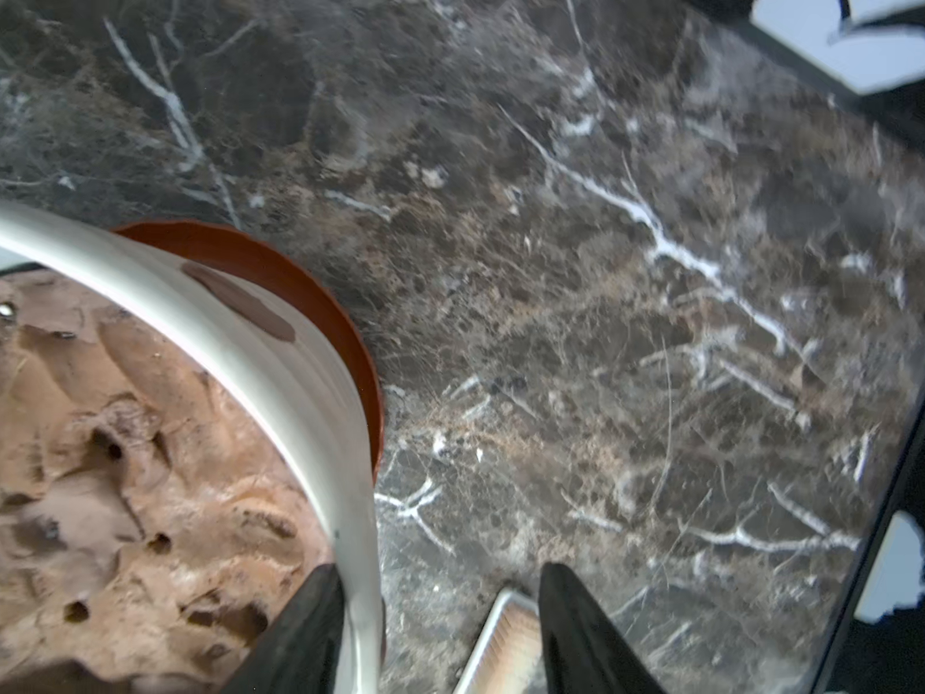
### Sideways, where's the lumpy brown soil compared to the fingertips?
11.1cm left

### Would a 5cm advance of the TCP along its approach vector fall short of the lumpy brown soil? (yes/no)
no

